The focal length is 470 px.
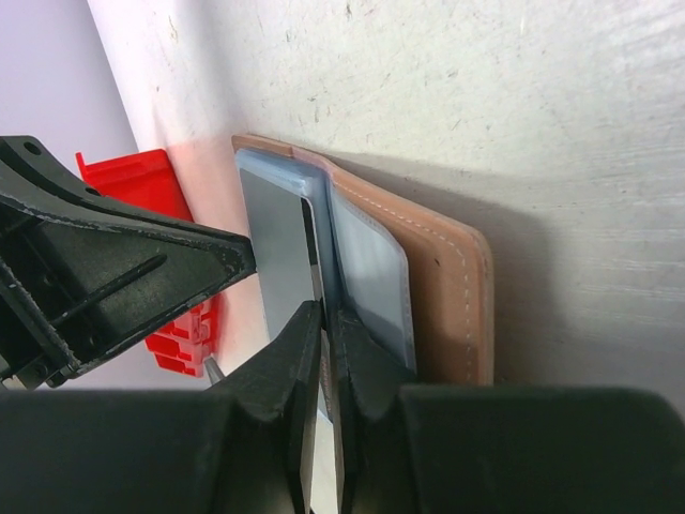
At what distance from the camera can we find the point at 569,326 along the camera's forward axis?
3.05 inches

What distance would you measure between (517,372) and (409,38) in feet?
0.23

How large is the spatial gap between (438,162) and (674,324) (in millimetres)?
50

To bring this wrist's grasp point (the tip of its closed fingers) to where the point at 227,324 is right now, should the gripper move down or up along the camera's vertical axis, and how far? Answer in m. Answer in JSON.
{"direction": "down", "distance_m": 0.050}

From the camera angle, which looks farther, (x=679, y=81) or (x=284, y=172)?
(x=284, y=172)

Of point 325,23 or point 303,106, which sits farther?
point 303,106

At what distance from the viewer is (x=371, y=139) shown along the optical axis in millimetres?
114

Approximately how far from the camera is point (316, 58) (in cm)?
12.5

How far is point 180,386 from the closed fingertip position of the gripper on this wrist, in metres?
0.77

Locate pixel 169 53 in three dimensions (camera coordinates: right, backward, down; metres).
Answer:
(-0.110, -0.292, -0.130)

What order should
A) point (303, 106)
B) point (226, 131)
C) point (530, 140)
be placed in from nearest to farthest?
point (530, 140)
point (303, 106)
point (226, 131)

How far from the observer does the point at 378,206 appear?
110 millimetres

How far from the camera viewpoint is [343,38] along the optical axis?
4.37 inches

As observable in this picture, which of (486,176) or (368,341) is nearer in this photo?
(486,176)

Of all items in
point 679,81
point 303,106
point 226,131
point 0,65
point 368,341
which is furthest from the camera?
point 0,65

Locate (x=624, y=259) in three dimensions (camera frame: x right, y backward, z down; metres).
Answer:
(0.039, -0.065, 0.000)

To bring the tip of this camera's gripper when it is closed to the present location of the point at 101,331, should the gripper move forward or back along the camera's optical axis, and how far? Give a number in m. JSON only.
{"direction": "forward", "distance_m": 0.043}

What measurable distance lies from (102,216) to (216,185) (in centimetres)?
11.4

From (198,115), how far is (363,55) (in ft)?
0.64

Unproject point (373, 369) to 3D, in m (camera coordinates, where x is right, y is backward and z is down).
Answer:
(0.006, -0.090, 0.022)

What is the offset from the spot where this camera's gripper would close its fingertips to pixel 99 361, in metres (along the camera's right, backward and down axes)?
(-0.093, -0.036, 0.024)

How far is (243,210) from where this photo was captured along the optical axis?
9.96 inches

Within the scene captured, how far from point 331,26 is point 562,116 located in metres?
0.07

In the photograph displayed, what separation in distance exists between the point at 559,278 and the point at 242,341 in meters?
0.37

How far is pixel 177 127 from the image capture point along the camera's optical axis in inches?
14.14

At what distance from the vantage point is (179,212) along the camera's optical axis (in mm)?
429

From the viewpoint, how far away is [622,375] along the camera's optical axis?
0.234 feet
